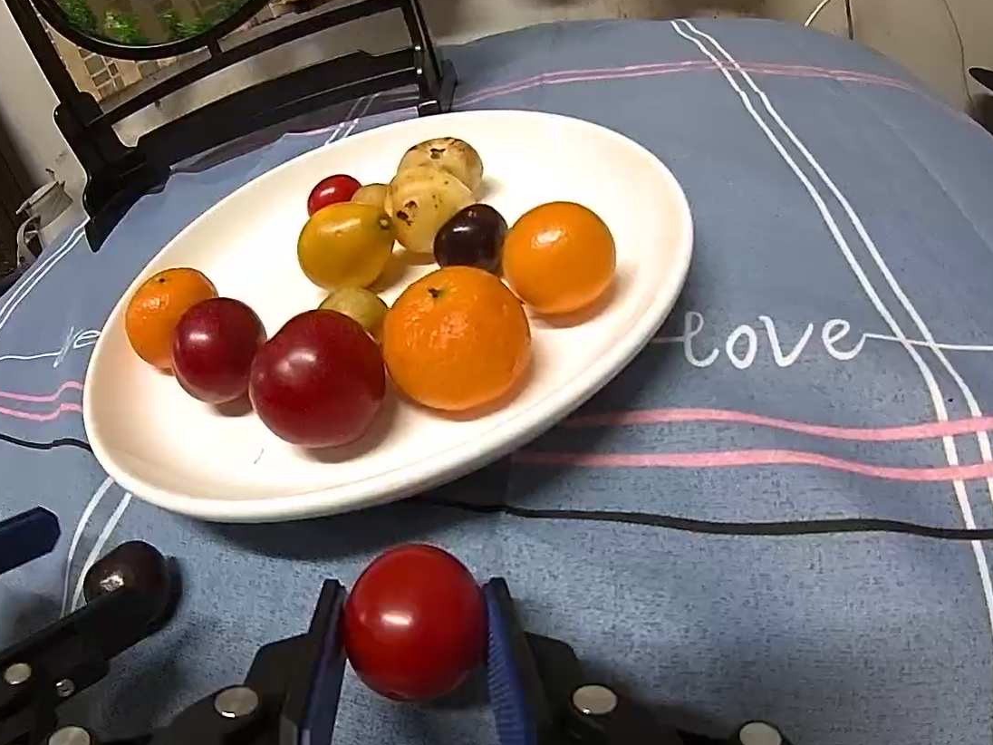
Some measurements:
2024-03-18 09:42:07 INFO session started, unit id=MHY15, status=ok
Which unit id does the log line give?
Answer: MHY15
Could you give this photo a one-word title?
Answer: Fruit
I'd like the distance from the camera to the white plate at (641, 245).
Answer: About 17.7 cm
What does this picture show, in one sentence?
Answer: A gripper holds a small, shiny red fruit in front of a white plate of assorted round produce on a blue patterned tablecloth.
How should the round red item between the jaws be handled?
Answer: Gently, so it doesn't get squashed.
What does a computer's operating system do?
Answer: Manages its hardware and software
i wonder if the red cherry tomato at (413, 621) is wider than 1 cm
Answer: Yes
